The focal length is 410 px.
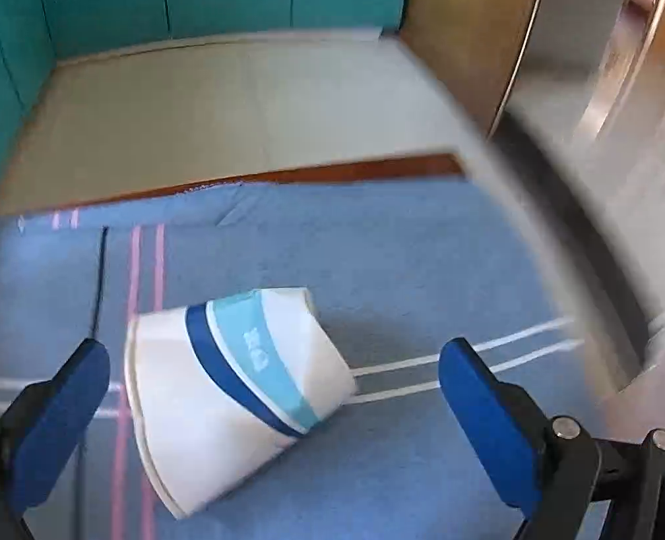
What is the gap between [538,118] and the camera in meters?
1.178

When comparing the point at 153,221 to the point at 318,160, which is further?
the point at 318,160

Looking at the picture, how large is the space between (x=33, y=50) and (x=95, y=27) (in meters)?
0.239

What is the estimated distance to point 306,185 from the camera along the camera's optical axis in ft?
0.778

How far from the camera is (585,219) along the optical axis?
35.63 inches

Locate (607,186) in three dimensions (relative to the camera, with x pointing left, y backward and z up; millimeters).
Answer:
(-862, -1024, 223)

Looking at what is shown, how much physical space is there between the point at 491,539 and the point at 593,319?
31.71 inches

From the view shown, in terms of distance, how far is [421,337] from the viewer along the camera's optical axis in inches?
7.60

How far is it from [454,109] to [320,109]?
1.371ft

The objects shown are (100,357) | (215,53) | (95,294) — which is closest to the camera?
(100,357)

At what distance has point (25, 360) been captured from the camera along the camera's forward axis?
0.160 m

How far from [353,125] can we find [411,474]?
0.968 metres

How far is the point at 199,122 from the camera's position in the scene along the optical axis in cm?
95.0

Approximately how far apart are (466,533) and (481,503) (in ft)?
0.050

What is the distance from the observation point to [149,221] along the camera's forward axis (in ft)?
0.680

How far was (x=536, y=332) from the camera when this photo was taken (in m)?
0.197

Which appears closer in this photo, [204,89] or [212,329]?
[212,329]

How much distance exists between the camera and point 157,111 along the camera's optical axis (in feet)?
3.155

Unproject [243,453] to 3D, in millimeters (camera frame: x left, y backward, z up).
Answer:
(29, -129, -65)

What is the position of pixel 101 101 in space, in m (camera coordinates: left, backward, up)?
(0.662, -0.966, 0.485)

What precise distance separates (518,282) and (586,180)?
3.528 ft

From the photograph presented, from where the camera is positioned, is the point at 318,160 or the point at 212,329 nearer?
the point at 212,329

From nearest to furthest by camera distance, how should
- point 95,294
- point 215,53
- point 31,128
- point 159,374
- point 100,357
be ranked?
1. point 100,357
2. point 159,374
3. point 95,294
4. point 31,128
5. point 215,53
